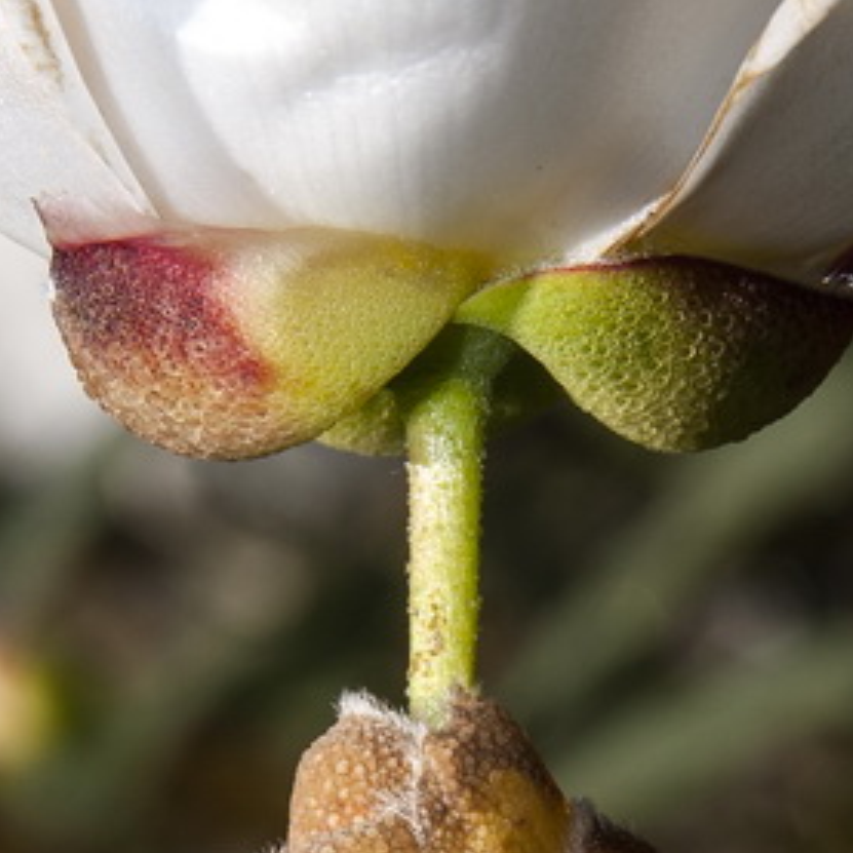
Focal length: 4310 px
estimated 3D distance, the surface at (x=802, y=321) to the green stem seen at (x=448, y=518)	1.1 centimetres
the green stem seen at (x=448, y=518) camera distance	12.0 centimetres
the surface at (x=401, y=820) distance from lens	11.7 centimetres
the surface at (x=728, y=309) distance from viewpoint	11.9 centimetres
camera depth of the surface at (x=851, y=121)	11.4 centimetres
